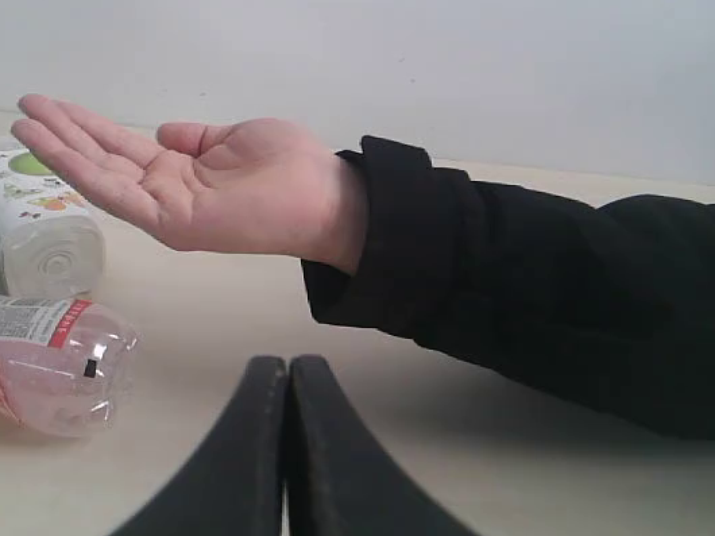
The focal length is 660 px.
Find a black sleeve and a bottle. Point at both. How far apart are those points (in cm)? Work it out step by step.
Black sleeve: at (587, 303), depth ~ 28.1 cm
Bottle: at (45, 363), depth ~ 28.9 cm
Offset in the image plane ~ 23.2 cm
Depth offset = 28.9 - 28.1 = 0.8 cm
Distance = sqrt(offset in the image plane**2 + depth offset**2) = sqrt(23.2**2 + 0.8**2) = 23.2 cm
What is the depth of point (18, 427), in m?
0.34
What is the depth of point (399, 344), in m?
0.41
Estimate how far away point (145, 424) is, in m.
0.35
